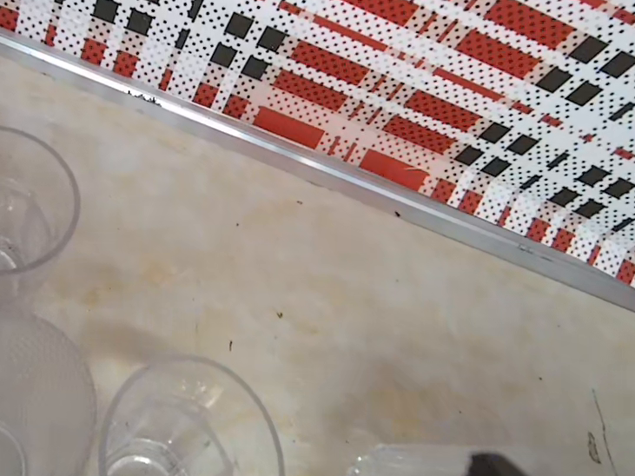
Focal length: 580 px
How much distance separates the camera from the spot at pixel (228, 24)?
The range from the camera to the spot at pixel (228, 24) is 0.477 metres.

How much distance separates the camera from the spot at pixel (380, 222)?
The range from the camera to the spot at pixel (380, 222) is 0.539 metres.

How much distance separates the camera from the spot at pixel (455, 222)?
The range from the camera to the spot at pixel (455, 222) is 0.621 metres.

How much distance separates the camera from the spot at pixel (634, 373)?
The range from the camera to the spot at pixel (634, 373) is 0.607 metres.

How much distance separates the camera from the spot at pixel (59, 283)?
The range from the camera to the spot at pixel (59, 283) is 0.353 metres.

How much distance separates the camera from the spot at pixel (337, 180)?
The range from the camera to the spot at pixel (337, 180) is 0.566 metres.

